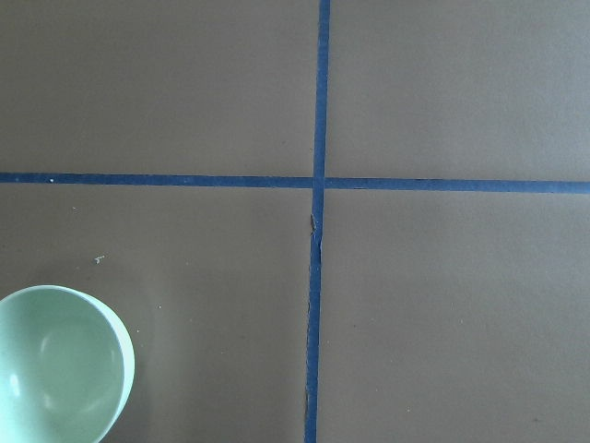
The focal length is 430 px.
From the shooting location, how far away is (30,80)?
41.3 cm

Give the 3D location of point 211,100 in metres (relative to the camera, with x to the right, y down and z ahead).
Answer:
(-0.079, -0.112, 0.398)

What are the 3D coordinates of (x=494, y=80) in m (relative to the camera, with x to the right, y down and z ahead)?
(0.177, -0.124, 0.380)

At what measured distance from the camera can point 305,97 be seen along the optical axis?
39.1 cm

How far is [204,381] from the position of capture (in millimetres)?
374

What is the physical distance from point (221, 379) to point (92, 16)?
366mm

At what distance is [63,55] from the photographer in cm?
41.3

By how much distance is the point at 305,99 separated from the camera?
15.40 inches

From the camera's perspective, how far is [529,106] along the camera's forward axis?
0.375 meters

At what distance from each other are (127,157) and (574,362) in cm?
43.0

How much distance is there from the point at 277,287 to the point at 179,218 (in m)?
0.110

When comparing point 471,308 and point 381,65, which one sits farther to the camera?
point 381,65

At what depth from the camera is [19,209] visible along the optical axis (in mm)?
402

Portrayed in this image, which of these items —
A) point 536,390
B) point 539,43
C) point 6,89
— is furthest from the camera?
point 6,89

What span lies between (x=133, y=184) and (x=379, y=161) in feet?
0.744

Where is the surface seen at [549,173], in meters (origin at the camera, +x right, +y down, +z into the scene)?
(0.220, -0.040, 0.369)

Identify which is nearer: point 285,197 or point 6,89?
point 285,197

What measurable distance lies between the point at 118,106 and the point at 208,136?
3.66 inches

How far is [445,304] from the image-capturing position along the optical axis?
365 millimetres

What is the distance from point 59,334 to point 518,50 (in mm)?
482

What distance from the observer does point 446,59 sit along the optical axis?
15.15 inches

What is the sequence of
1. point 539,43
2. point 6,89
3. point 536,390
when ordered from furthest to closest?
1. point 6,89
2. point 539,43
3. point 536,390
